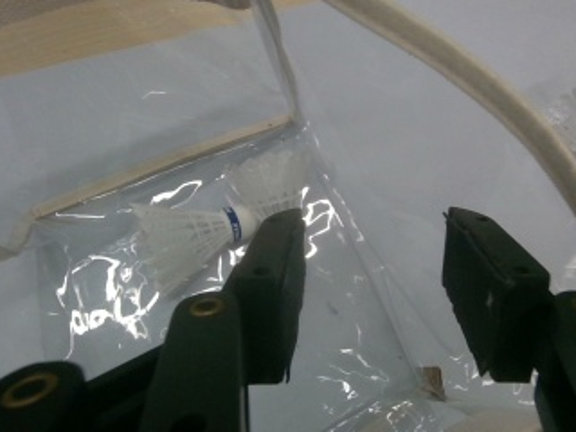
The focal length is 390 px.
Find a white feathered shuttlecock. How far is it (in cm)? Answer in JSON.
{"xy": [269, 177], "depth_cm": 31.1}
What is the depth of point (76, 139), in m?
0.290
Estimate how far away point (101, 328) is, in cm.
26.6
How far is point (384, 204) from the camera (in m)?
0.327
